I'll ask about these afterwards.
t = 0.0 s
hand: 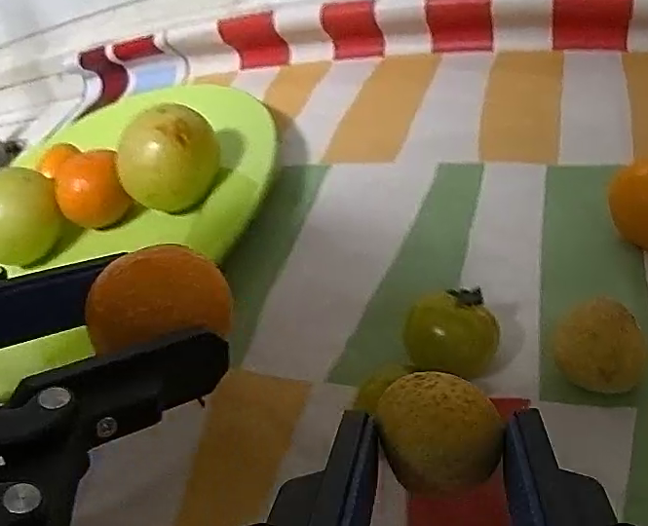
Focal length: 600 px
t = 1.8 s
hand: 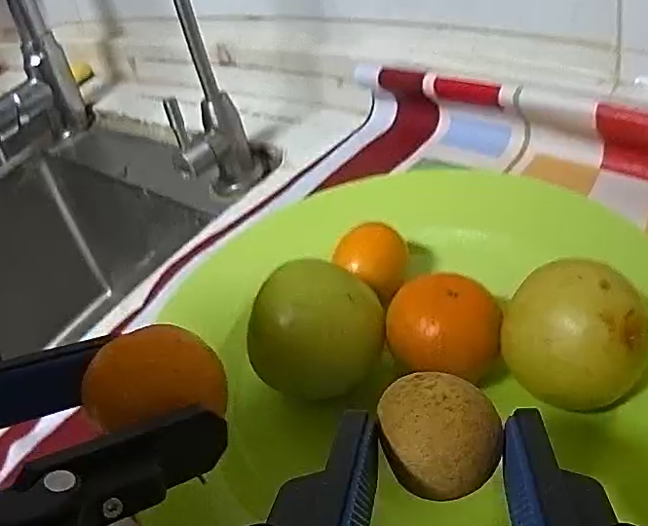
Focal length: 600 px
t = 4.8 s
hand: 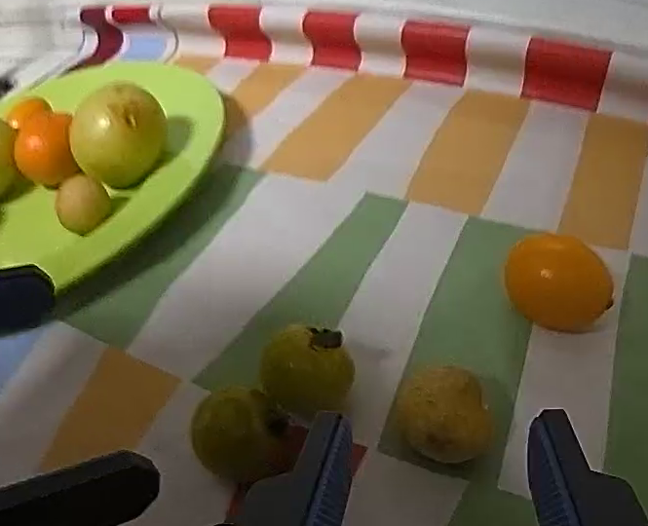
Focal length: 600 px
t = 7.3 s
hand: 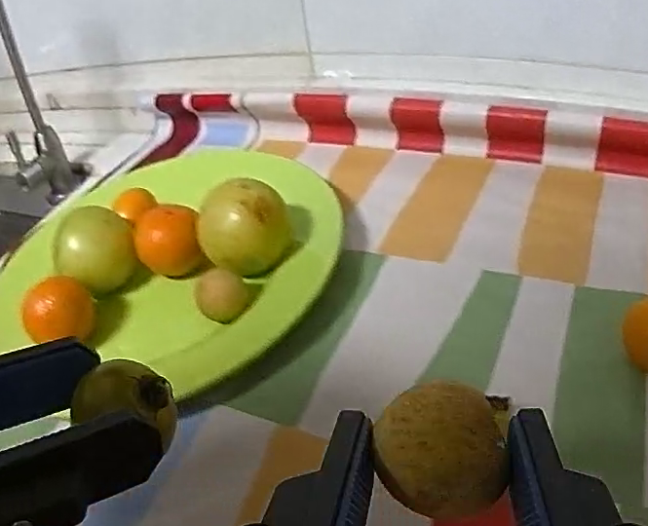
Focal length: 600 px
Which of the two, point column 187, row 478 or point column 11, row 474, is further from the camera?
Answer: point column 187, row 478
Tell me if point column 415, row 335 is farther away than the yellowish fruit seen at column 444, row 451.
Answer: Yes.
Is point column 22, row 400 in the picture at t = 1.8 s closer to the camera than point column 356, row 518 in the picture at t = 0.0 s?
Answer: No.
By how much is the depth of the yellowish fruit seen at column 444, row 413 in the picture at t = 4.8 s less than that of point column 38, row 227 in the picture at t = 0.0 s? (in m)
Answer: 0.116
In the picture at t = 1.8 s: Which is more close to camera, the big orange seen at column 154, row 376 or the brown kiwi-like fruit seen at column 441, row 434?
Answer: brown kiwi-like fruit
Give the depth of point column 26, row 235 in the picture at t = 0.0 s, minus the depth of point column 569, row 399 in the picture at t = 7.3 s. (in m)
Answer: 0.045
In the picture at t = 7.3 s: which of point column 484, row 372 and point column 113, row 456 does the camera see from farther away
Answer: point column 484, row 372
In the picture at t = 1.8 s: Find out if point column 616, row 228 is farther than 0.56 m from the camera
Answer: No.
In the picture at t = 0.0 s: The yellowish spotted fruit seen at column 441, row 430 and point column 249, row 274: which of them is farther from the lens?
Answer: point column 249, row 274
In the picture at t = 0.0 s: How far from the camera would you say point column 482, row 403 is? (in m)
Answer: 0.113
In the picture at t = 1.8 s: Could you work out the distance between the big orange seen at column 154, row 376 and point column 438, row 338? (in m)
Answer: 0.092
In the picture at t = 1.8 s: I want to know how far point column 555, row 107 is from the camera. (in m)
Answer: 0.284
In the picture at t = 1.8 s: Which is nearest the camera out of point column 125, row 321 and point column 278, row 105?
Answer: point column 125, row 321
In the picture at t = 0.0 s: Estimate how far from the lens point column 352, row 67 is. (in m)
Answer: 0.352
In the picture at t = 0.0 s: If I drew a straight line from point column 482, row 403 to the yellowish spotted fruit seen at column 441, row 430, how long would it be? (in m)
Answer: 0.011
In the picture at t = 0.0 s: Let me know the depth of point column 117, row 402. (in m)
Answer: 0.124
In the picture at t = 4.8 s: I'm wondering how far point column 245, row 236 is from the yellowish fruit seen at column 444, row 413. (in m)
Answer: 0.129
